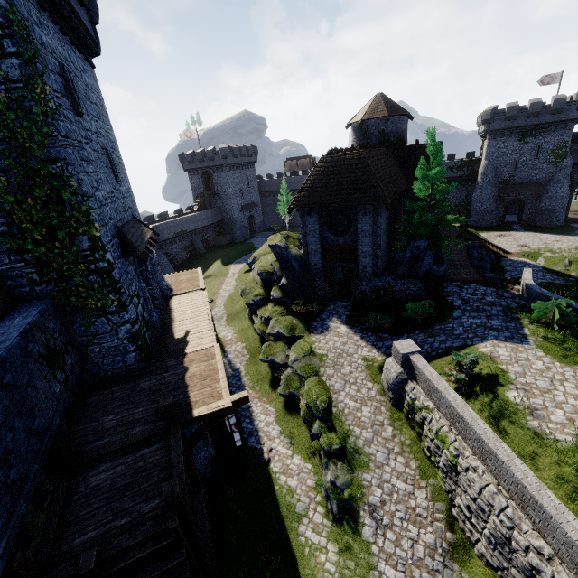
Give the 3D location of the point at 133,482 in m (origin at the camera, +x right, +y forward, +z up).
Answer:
(-4.23, 7.84, -5.26)

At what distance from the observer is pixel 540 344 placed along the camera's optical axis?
13.3 meters

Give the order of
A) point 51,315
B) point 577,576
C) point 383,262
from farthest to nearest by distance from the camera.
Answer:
1. point 383,262
2. point 51,315
3. point 577,576

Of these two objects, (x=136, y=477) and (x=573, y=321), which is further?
(x=573, y=321)

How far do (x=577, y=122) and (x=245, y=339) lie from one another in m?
53.2

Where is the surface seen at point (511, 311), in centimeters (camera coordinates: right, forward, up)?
(1222, 1586, -121)

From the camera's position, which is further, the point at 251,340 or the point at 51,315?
the point at 251,340

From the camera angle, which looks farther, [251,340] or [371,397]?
[251,340]

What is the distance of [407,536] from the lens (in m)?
10.6

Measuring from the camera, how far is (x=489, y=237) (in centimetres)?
4109

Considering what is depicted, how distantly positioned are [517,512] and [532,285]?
13.4 meters

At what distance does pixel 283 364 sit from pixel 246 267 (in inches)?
957

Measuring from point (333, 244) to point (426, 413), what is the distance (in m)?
12.9

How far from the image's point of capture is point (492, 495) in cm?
906

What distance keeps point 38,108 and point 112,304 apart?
6.46m

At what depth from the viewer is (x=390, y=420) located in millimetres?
14102

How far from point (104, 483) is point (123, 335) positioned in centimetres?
529

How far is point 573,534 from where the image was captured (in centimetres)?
702

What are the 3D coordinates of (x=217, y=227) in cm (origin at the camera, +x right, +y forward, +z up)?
(-1422, 5722, 1225)

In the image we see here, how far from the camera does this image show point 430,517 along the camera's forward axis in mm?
10977

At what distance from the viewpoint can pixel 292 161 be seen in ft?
207

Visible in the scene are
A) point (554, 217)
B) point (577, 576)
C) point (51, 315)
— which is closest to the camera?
point (577, 576)

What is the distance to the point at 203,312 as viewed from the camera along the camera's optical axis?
17.0m
